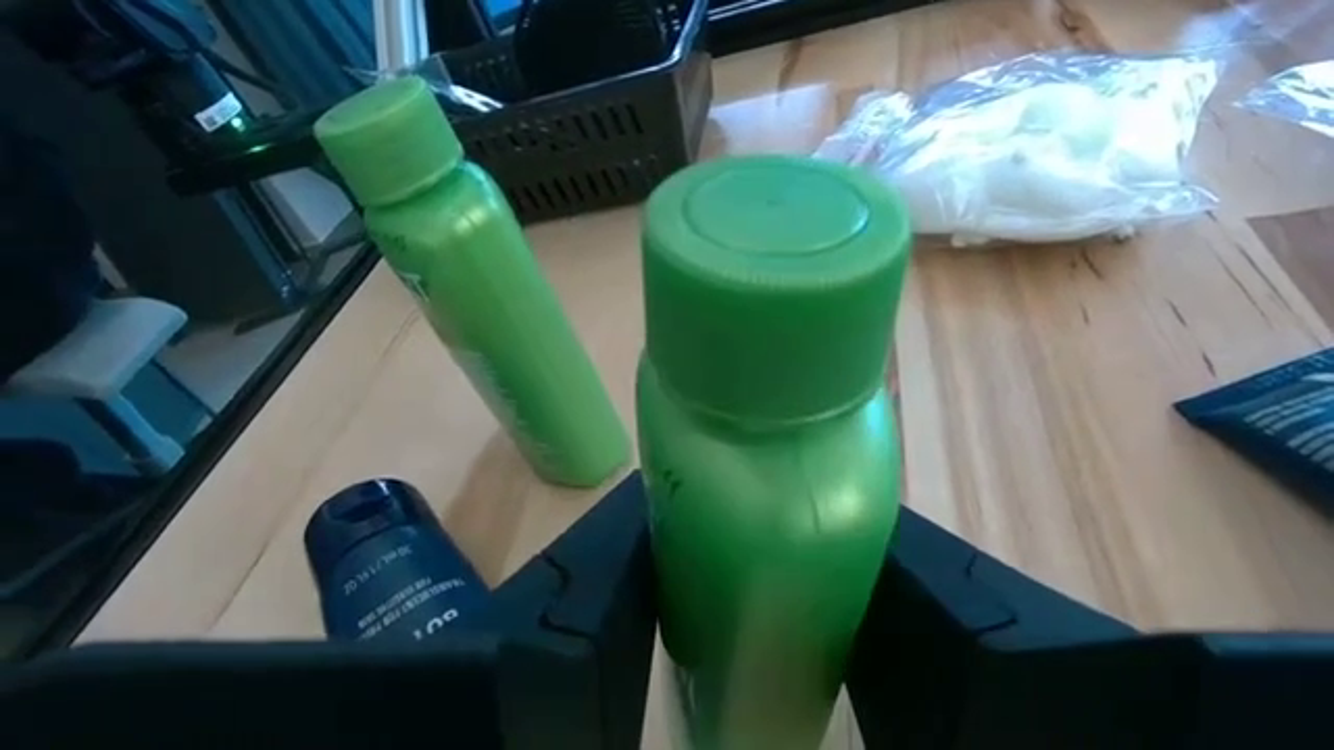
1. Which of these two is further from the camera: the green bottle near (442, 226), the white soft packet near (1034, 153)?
white soft packet
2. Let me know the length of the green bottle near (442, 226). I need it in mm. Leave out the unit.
98
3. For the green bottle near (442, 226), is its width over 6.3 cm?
No.
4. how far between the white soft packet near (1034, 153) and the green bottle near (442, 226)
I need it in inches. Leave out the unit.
6
